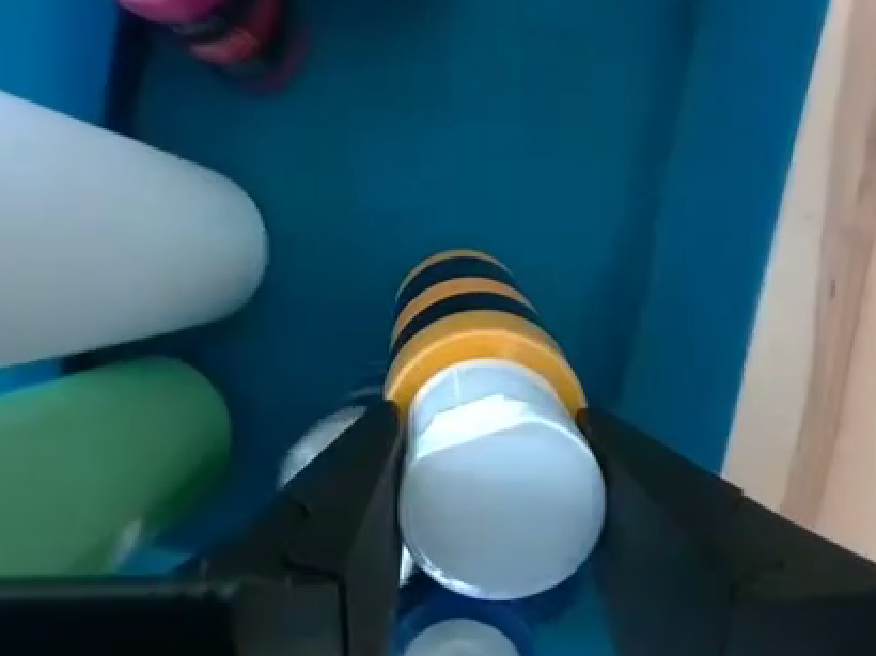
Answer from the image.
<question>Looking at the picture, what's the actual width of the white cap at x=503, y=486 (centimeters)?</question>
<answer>2.5</answer>
